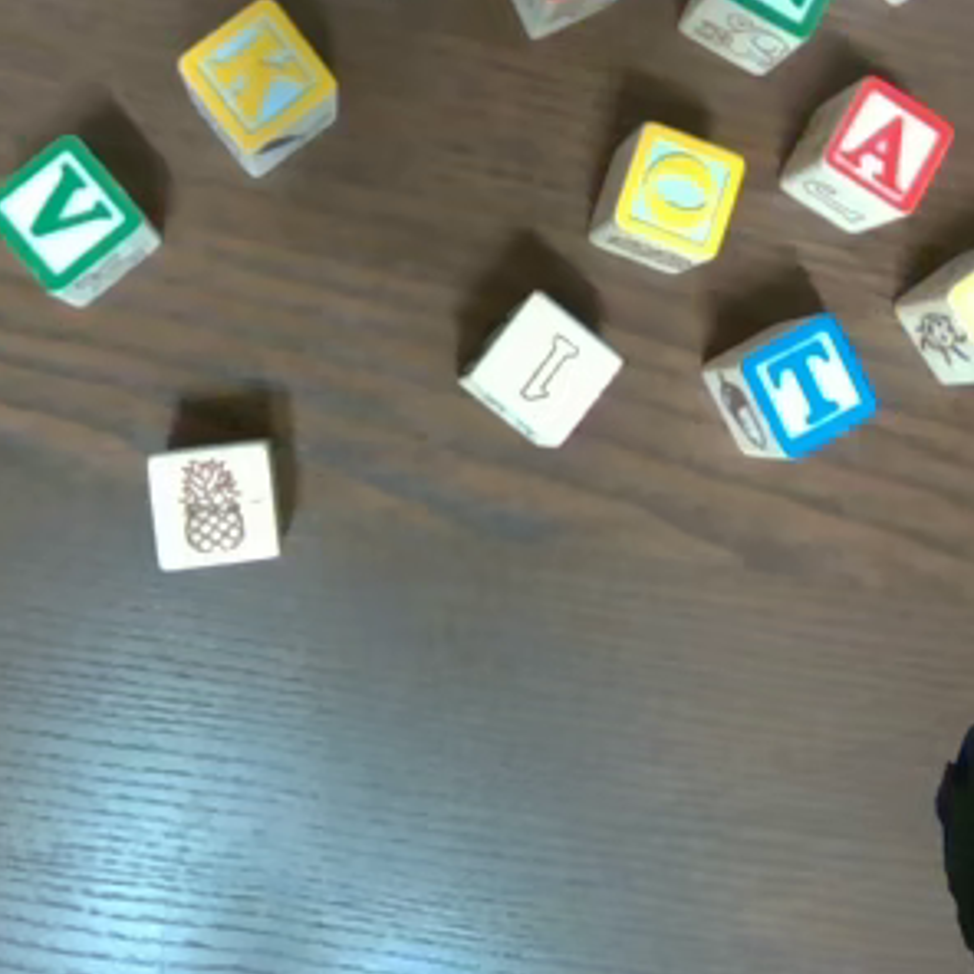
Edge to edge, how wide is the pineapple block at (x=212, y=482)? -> 3.0 cm
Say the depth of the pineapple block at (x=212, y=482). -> 27.0 cm
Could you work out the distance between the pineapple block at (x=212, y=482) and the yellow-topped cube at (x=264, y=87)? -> 10.1 cm
